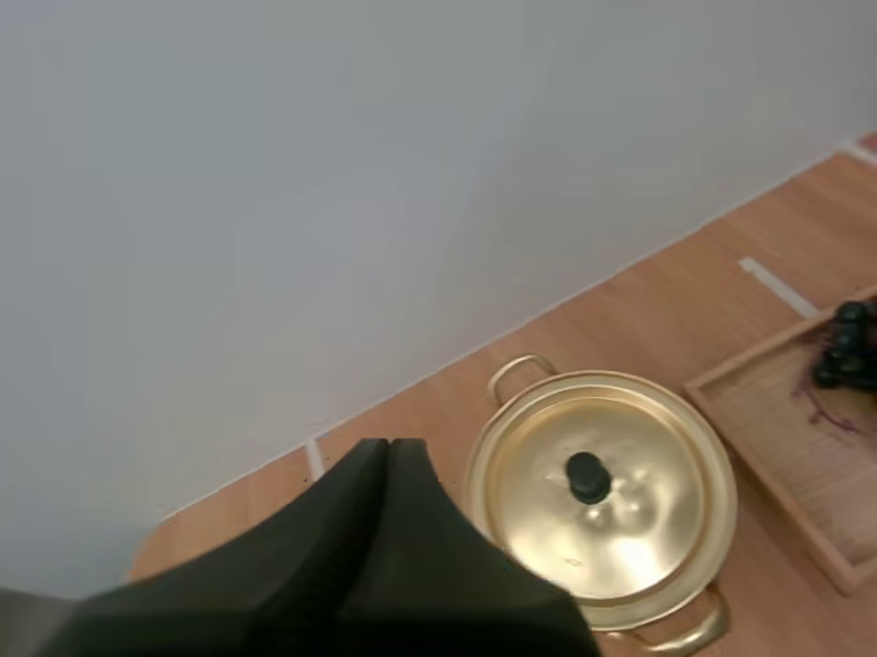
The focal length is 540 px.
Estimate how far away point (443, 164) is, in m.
0.38
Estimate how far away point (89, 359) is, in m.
0.39
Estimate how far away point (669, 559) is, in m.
0.31
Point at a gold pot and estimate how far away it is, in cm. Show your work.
Position in the image: (603, 493)
Endpoints: (468, 470), (731, 536)
Apparent span = sqrt((731 - 468)^2 + (536 - 470)^2) = 271 px
Real span ≈ 16.6 cm
Distance = focal length * real span / apparent span = 540 * 16.6 / 271 = 33.1 cm
